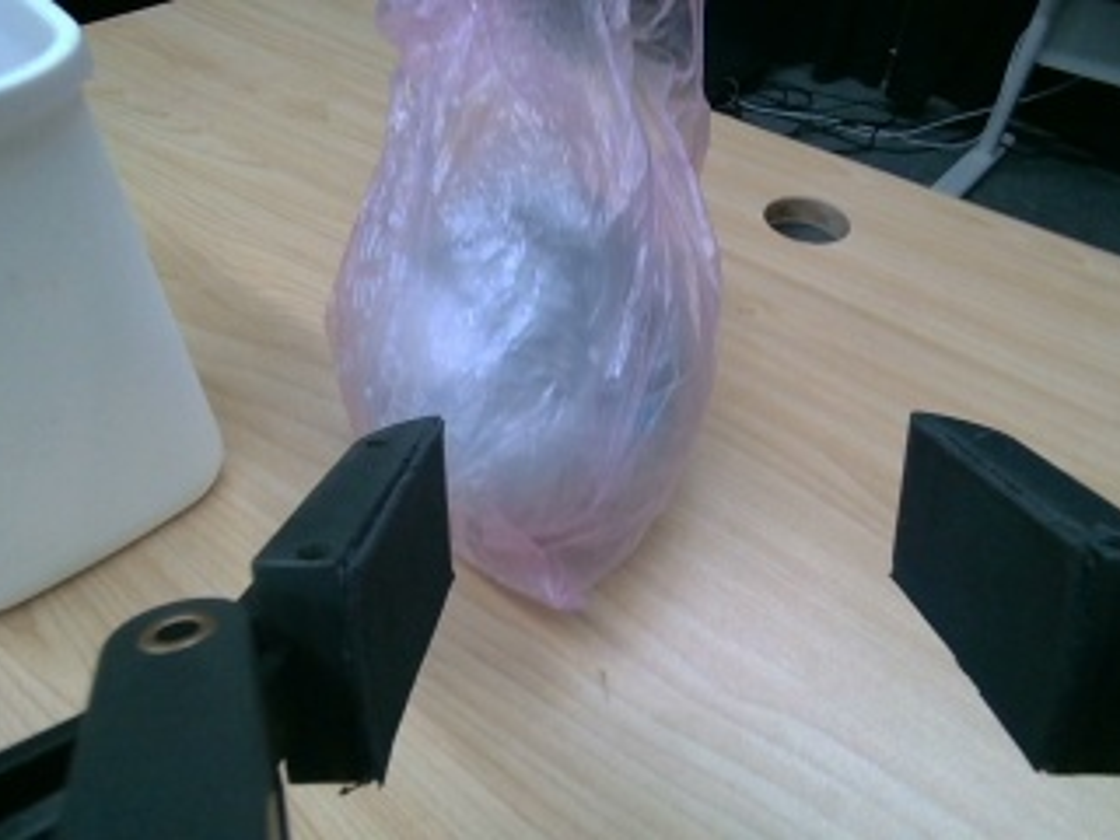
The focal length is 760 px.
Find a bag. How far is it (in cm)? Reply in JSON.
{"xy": [544, 295], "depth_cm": 20.5}
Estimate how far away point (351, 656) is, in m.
0.068
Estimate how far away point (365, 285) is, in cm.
22.5
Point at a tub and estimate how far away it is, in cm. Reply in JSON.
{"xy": [1, 316], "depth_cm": 19.0}
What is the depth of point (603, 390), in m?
0.210
